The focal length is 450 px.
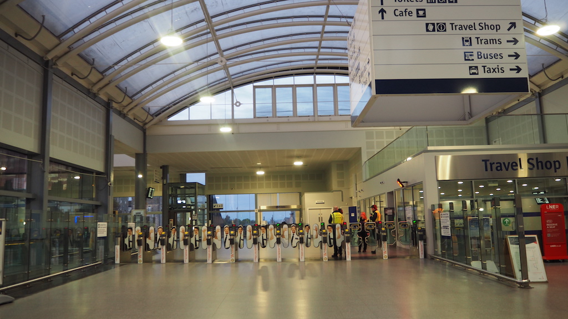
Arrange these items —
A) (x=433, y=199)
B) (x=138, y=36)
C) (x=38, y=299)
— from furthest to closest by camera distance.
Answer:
(x=138, y=36), (x=433, y=199), (x=38, y=299)

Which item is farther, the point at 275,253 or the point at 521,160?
the point at 275,253

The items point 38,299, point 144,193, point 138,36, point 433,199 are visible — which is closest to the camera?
point 38,299

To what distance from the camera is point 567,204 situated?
11945 millimetres

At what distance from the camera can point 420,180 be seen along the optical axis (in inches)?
500

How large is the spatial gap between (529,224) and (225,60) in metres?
11.5

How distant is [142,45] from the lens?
1572cm

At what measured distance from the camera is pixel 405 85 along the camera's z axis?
218 inches

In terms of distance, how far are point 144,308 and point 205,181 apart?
2427 centimetres

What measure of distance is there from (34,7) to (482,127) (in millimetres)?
12564

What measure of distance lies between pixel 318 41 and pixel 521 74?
14.3 m

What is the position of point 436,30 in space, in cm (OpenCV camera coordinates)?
(197, -167, 579)

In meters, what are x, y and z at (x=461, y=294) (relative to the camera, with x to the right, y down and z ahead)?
(2.78, 2.11, 7.00)

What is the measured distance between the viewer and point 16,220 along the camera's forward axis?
8820 mm

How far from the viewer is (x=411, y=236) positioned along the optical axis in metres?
13.3

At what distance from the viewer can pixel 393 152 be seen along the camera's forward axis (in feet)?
52.2

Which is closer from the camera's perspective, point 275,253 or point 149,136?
point 275,253

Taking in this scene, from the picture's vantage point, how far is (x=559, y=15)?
13258 mm

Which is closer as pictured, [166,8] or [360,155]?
[166,8]

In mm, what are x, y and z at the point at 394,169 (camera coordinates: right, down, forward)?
(3885, 343, 15789)

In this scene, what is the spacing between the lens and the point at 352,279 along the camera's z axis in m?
8.80

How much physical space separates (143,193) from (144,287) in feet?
43.7

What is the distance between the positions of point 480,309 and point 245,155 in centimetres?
1786
